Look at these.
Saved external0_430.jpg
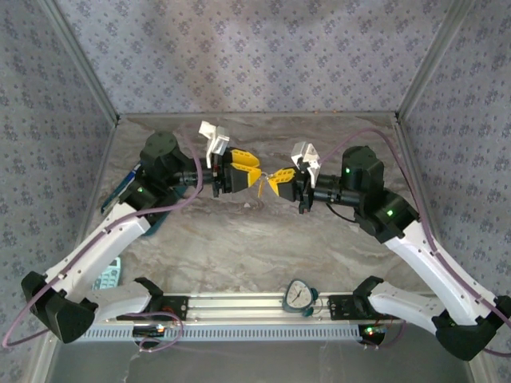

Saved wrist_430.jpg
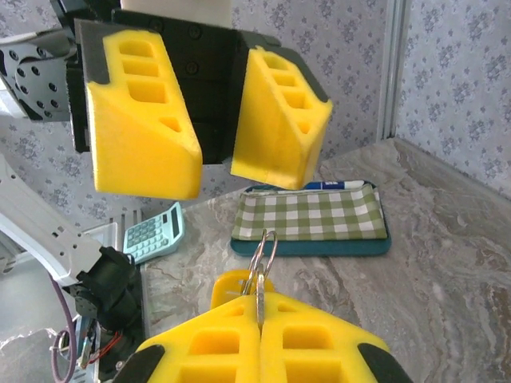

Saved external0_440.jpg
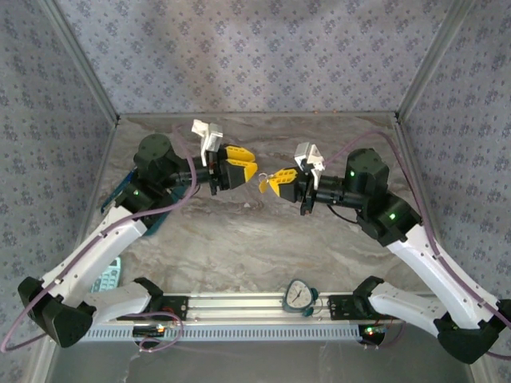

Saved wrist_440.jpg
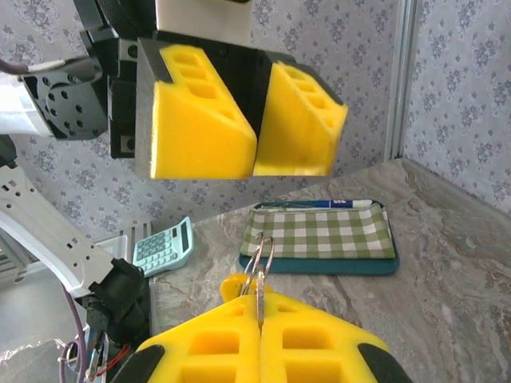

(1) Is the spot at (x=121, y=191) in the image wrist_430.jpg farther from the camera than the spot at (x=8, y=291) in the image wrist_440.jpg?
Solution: no
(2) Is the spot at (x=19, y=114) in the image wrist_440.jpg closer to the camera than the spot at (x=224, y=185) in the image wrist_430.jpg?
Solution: yes
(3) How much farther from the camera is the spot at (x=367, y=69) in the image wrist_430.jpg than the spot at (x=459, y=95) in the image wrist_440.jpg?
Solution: 12.0 cm
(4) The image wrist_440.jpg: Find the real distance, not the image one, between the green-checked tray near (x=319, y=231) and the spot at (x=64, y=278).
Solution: about 47.0 cm
